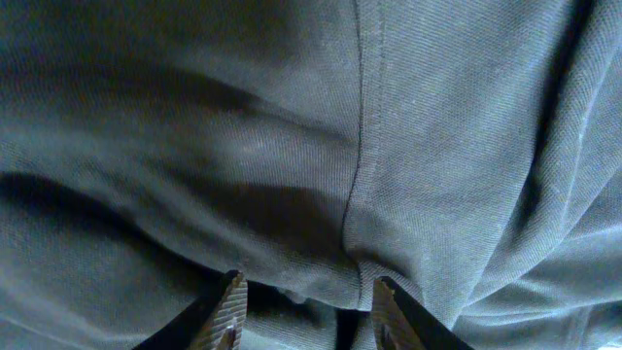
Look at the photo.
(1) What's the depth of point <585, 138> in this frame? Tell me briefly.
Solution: Close to 11.0 cm.
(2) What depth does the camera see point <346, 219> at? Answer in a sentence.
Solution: Point <346, 219> sits about 11.9 cm away.
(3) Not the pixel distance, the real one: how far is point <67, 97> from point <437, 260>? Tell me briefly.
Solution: 14.0 cm
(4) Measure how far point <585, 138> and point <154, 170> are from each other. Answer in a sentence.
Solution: They're about 14.9 cm apart.
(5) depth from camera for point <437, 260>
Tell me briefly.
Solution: Approximately 13.0 cm.
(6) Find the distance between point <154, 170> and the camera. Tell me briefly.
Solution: Around 10.3 cm.
